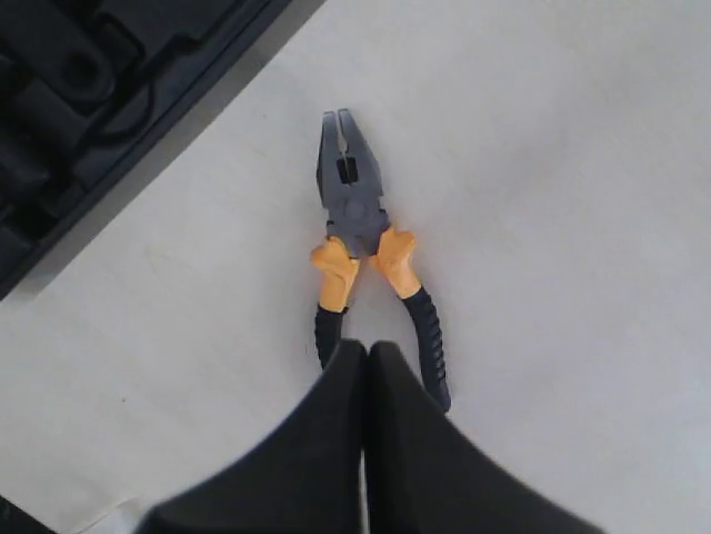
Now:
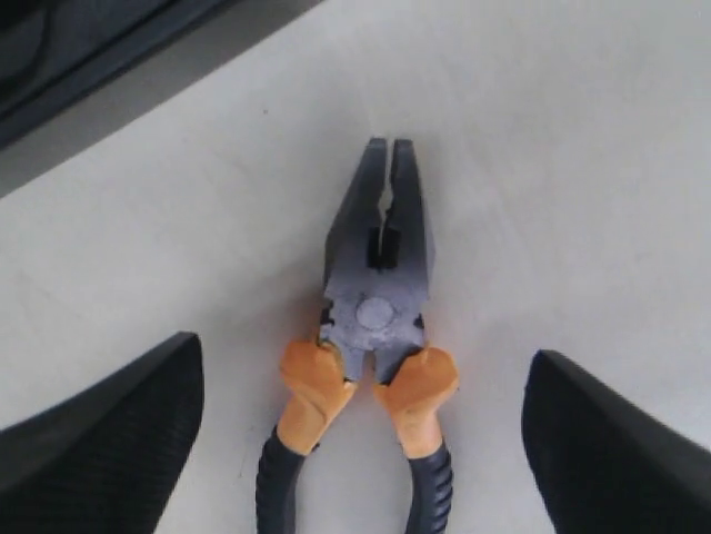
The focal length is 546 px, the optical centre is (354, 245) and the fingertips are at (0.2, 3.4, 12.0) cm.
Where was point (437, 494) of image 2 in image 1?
[428, 321]
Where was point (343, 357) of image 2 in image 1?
[345, 243]
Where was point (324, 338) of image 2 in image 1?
[330, 234]
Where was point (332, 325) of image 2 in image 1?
[332, 224]
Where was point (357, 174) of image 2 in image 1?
[322, 134]
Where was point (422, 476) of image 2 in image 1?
[414, 310]
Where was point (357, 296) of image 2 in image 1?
[342, 203]
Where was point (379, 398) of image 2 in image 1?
[374, 265]
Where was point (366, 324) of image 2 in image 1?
[351, 218]
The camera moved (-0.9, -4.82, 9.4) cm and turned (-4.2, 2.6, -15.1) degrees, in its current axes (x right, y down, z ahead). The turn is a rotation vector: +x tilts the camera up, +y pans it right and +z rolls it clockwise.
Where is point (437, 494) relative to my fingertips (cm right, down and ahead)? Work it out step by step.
Match in image 1: (428, 321)
Lens distortion: small
Corrected for the turn = (428, 321) rotated by (4.2, -2.6, 15.1) degrees = (386, 294)
Parallax in y = 294 - 494 = -200 px
Pixels from centre = 294 - 245 = 49 px
Depth = (focal length * move down - pixels from centre * move ahead) / parallax = (546 * (-4.82) - 49 * 9.4) / (-200) = (-2631.72 - 460.6) / (-200) = -3092.32 / (-200) = 15.5 cm
Right of the camera = (x - centre x) * depth / focal length = (437 - 354) * 15.5 / 546 = 2.4 cm
Down from the camera = (y - centre y) * depth / focal length = (494 - 245) * 15.5 / 546 = 7.1 cm
From the fingertips = (right, down, depth) - fingertips = (2.4, 7.1, 15.5) - (0.2, 3.4, 12.0) = (2.2, 3.7, 3.5) cm
Would closing now pinch that exact spot? no
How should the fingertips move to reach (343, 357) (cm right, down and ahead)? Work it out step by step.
Match in image 1: (345, 243)
Lens distortion: small
Corrected for the turn = (345, 243) rotated by (4.2, -2.6, 15.1) degrees = (326, 198)
Parallax in y = 198 - 357 = -159 px
Pixels from centre = 198 - 245 = -47 px
Depth = (focal length * move down - pixels from centre * move ahead) / parallax = (546 * (-4.82) - (-47) * 9.4) / (-159) = (-2631.72 - (-441.8)) / (-159) = -2189.92 / (-159) = 13.8 cm
Right of the camera = (x - centre x) * depth / focal length = (343 - 354) * 13.8 / 546 = -0.3 cm
Down from the camera = (y - centre y) * depth / focal length = (357 - 245) * 13.8 / 546 = 2.8 cm
From the fingertips = (right, down, depth) - fingertips = (-0.3, 2.8, 13.8) - (0.2, 3.4, 12.0) = (-0.5, -0.6, 1.8) cm
Would closing now pinch that exact spot? no
